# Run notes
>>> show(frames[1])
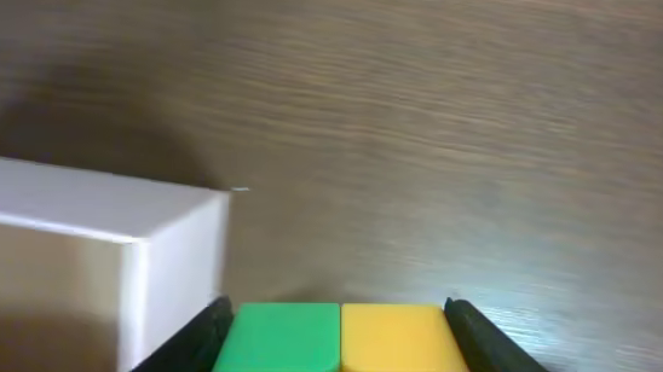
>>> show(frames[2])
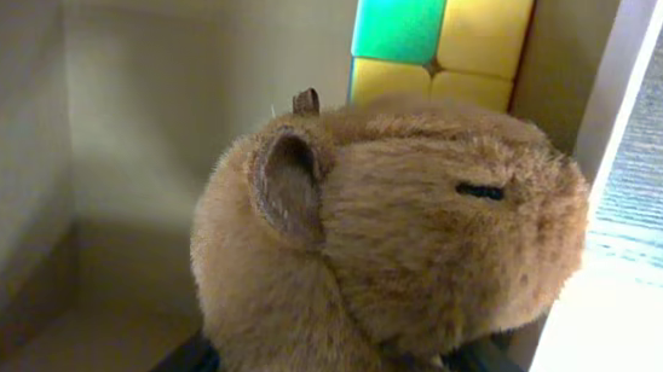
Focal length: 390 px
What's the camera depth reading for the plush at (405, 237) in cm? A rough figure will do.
7 centimetres
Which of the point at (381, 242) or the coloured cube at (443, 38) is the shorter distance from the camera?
the point at (381, 242)
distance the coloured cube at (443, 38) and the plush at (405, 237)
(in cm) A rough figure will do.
7 centimetres
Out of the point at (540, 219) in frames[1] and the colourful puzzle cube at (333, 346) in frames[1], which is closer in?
the colourful puzzle cube at (333, 346) in frames[1]
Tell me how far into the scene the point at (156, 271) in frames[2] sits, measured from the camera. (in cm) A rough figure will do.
21 centimetres
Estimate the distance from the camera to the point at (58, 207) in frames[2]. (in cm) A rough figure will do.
20 centimetres
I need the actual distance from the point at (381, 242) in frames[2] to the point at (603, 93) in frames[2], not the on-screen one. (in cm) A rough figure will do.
6 centimetres
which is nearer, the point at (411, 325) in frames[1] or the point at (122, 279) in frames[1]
the point at (411, 325) in frames[1]
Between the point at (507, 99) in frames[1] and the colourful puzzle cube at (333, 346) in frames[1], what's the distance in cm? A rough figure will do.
21 centimetres
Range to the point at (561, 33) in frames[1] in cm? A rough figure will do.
22 centimetres
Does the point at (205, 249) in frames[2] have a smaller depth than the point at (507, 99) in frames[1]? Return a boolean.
true
